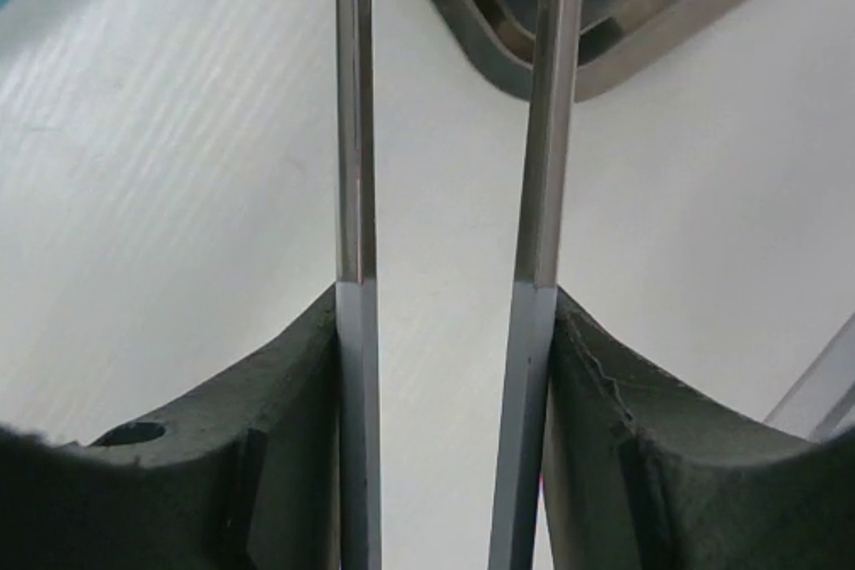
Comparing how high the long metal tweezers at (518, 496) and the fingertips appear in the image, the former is lower.
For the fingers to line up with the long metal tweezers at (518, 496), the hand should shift 11 mm right.
